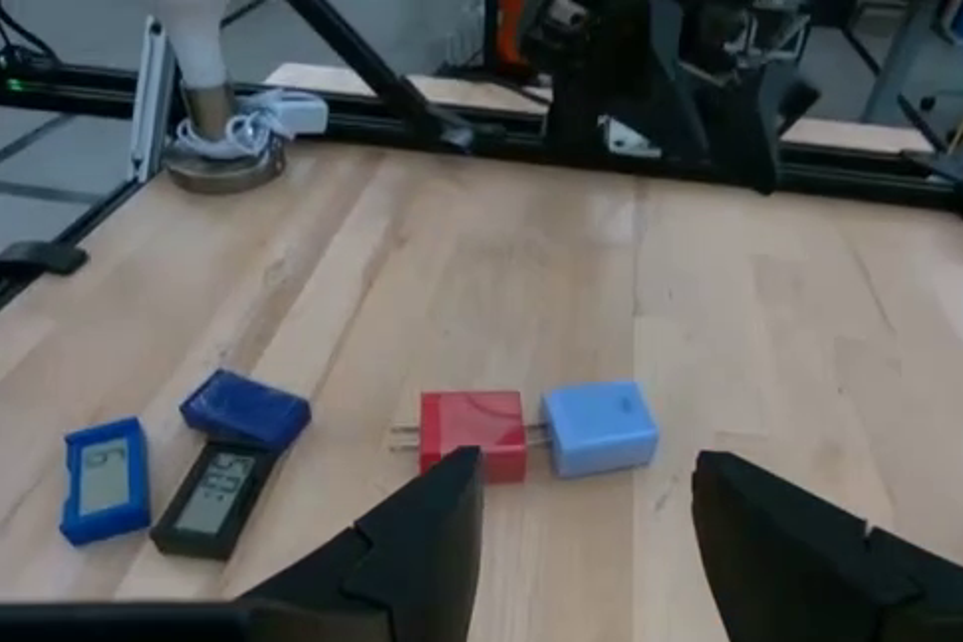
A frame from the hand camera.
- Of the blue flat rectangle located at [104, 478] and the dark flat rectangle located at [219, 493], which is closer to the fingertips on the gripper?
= dark flat rectangle
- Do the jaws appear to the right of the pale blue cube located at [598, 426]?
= no
